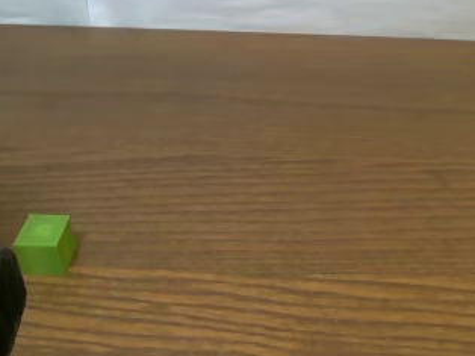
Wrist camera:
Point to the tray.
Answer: I can't find the tray in this picture.
